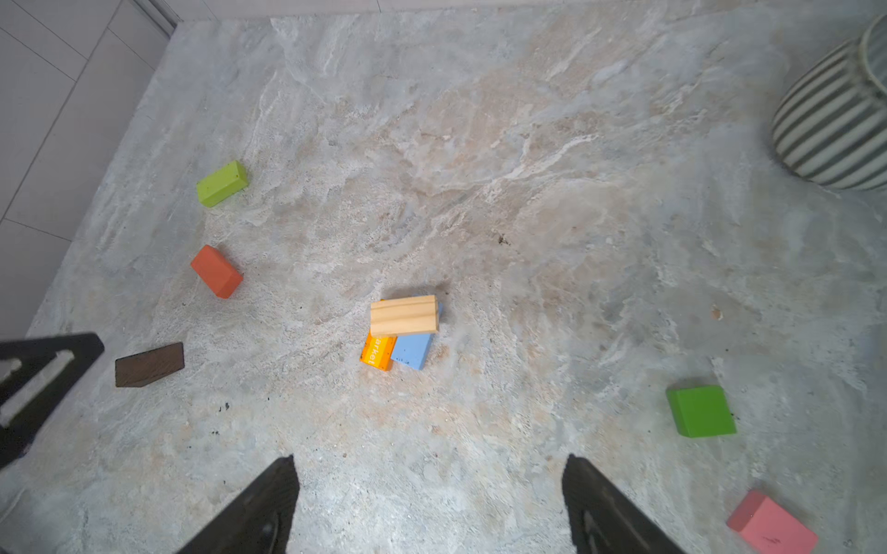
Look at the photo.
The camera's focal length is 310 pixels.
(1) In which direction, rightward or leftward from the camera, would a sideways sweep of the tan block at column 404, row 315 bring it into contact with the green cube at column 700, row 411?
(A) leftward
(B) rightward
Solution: (B)
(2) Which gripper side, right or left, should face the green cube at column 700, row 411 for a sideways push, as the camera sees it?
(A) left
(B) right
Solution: (B)
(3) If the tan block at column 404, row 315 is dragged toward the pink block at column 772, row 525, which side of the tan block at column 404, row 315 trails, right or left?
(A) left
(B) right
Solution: (A)
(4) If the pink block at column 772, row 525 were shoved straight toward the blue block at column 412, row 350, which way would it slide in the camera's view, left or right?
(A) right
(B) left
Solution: (B)
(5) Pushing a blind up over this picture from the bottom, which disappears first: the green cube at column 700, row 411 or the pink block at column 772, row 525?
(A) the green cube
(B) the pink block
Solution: (B)
